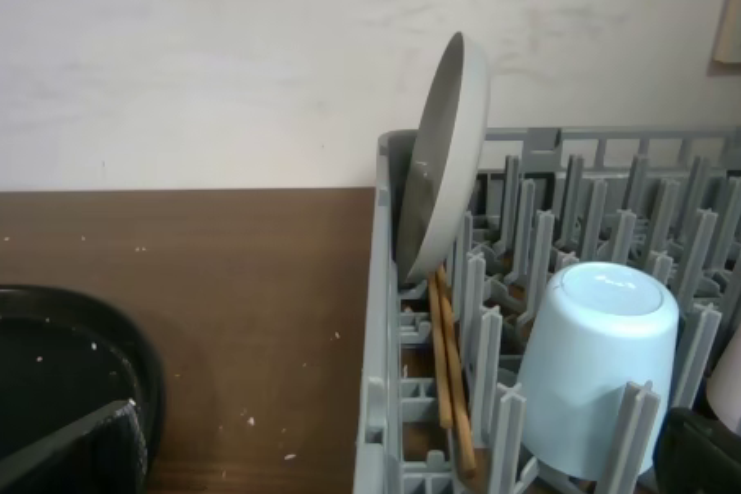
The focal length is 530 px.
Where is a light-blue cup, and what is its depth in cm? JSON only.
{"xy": [601, 345], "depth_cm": 22.3}
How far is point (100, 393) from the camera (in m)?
0.338
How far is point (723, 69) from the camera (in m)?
0.562
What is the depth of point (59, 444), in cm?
7.4
